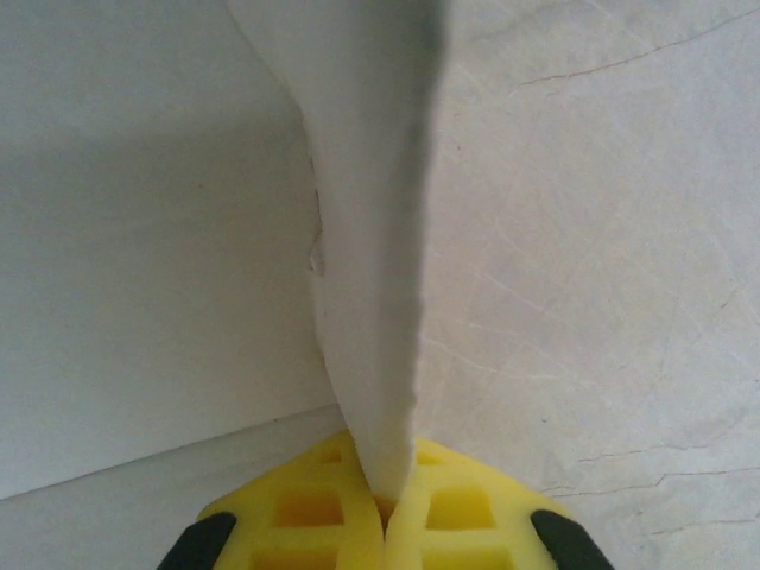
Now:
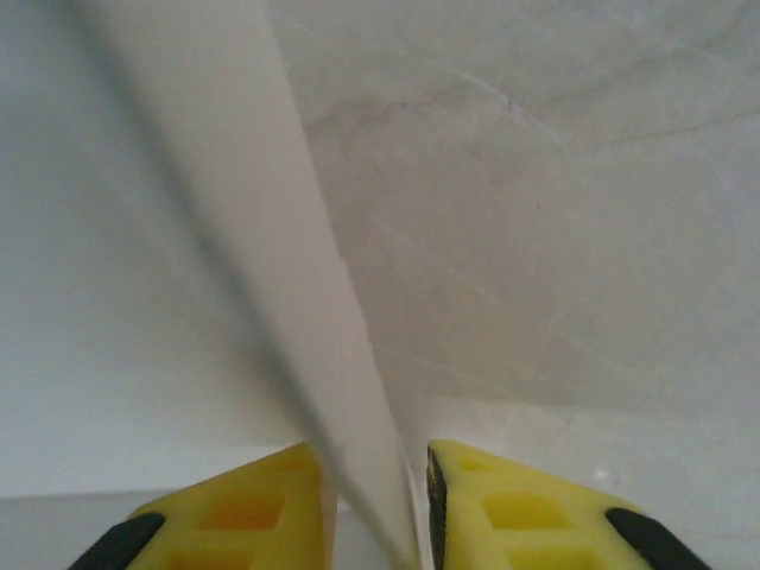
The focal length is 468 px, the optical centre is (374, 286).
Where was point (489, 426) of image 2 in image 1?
[425, 386]
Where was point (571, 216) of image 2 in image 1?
[489, 158]
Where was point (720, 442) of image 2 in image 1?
[626, 367]
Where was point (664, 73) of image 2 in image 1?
[561, 17]
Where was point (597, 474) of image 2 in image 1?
[528, 417]
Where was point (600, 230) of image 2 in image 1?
[516, 172]
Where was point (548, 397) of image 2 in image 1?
[479, 346]
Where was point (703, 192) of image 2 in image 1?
[599, 133]
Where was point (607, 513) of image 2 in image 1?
on the gripper
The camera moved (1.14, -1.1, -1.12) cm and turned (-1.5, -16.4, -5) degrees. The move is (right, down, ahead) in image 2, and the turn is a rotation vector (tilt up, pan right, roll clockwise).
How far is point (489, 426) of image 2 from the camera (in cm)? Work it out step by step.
Match in image 1: (425, 386)
Lens distortion: small
With the camera's turn undone = (425, 386) rotated by (1.5, 16.4, 5) degrees = (559, 391)
Shift in x = 559 − 489 = 70 px
Pixels from centre = 559 − 374 = 185 px
Depth = (focal length × move right − pixels from centre × move ahead) ÷ shift = (468 × 1.14 − 185 × (-1.12)) ÷ 70 = (533.52 − (-207.2)) ÷ 70 = 740.72 ÷ 70 = 10.6 cm
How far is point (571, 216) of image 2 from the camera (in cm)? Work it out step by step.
Match in image 1: (489, 158)
Lens distortion: small
With the camera's turn undone = (489, 158) rotated by (1.5, 16.4, 5) degrees = (662, 146)
Shift in x = 662 − 571 = 91 px
Pixels from centre = 662 − 374 = 288 px
Depth = (focal length × move right − pixels from centre × move ahead) ÷ shift = (468 × 1.14 − 288 × (-1.12)) ÷ 91 = (533.52 − (-322.56)) ÷ 91 = 856.08 ÷ 91 = 9.4 cm
